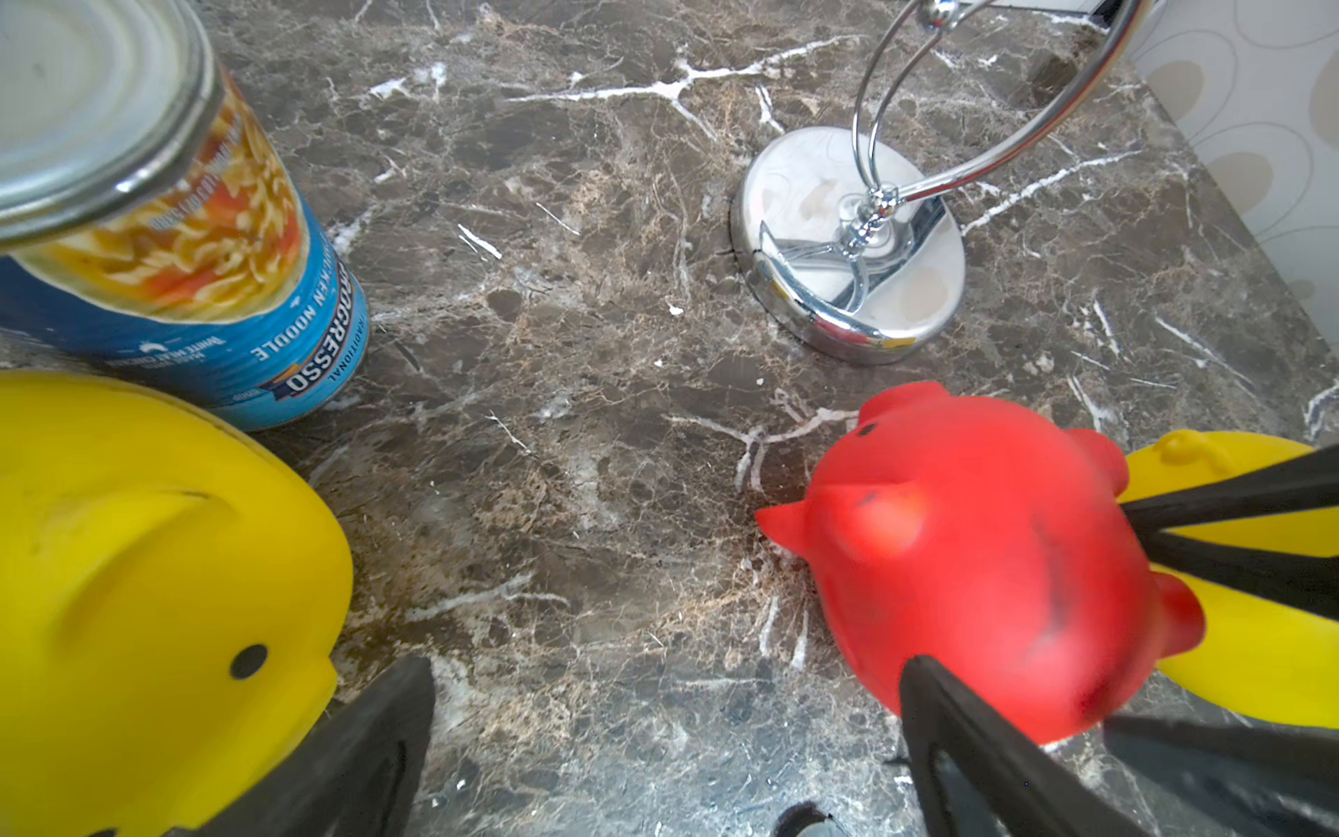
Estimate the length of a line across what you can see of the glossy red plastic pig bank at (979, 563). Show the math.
Real size: about 11.3 cm
Endpoints: (842, 652), (1126, 469)
Size in the image = sqrt((1126 - 842)^2 + (652 - 469)^2) = 338 px
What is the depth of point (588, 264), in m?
0.247
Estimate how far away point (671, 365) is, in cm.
23.9
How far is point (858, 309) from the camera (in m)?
0.251
